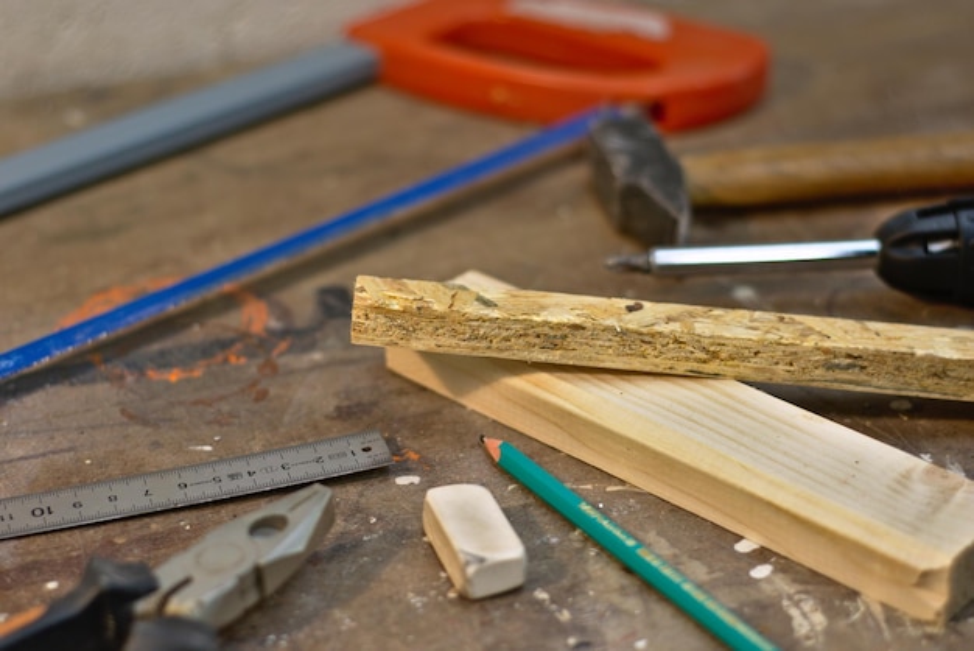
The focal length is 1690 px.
1. Is the screwdriver metal shaft more than 2 centimetres in width?
No.
2. Estimate the plier jaw at column 241, row 559's real width, not how big it looks in the image.
Approx. 2.3 centimetres.
3. How long do you think the screwdriver metal shaft is?
Approx. 9.8 centimetres.
4. Tell me the distance between the screwdriver metal shaft at column 749, row 256 and the plier jaw at column 241, row 559.
Approx. 22.8 centimetres.
